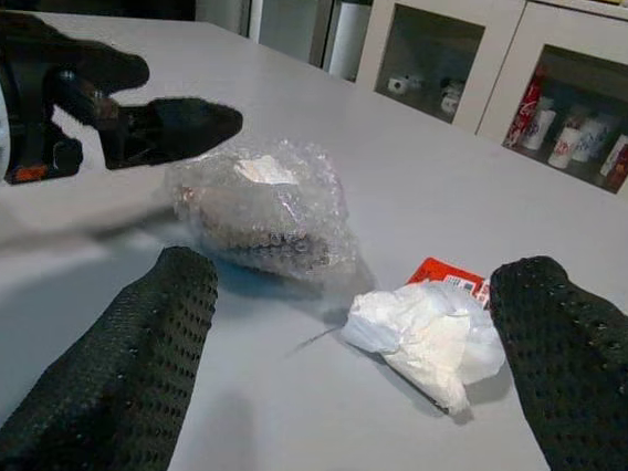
Need the closer of the spot at (213, 290) and the crumpled white tissue at (424, 334) to the camera.
Answer:
spot at (213, 290)
Ranking the spot at (159, 215) and the spot at (616, 386) by distance from the camera, which comes out farther?
Answer:
spot at (159, 215)
Checking: how far is the crumpled white tissue at (424, 334) from the spot at (567, 132)? (Unit: millimetres) Just the number.
Answer:
840
depth check: the spot at (240, 278) vs the spot at (21, 372), which is farther
Answer:
spot at (240, 278)
How far is the spot at (44, 84) from where the picture was taken? (Unit: millimetres) Just the number.
Answer:
171
